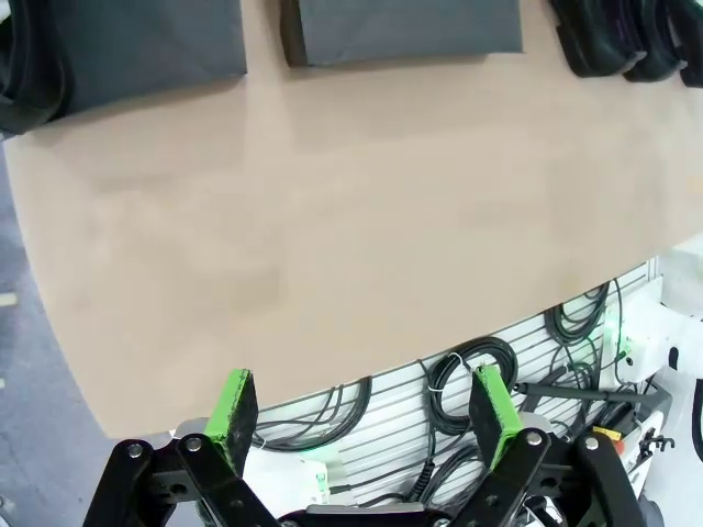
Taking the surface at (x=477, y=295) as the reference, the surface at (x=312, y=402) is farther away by 12.7 centimetres.
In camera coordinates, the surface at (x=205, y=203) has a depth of 33.6 centimetres.
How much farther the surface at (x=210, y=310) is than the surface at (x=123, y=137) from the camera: 5.5 centimetres.
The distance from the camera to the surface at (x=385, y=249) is 39.1 centimetres.
